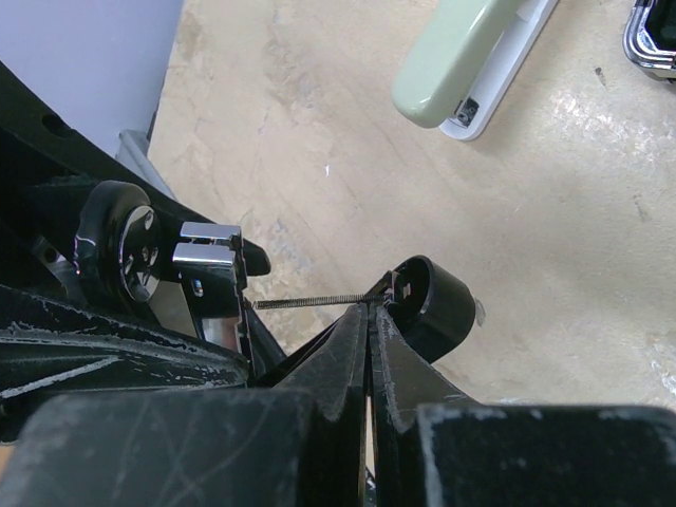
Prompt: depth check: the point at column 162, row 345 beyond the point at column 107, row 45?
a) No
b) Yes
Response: a

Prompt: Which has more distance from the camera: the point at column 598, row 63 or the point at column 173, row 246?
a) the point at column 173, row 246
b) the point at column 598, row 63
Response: b

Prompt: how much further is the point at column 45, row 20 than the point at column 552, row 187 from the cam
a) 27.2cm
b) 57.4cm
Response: a

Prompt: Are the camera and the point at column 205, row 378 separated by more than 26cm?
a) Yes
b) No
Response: b

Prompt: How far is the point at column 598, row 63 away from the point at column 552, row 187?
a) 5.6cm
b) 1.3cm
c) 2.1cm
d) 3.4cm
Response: a

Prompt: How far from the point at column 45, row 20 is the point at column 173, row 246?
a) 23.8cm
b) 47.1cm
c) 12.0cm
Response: b

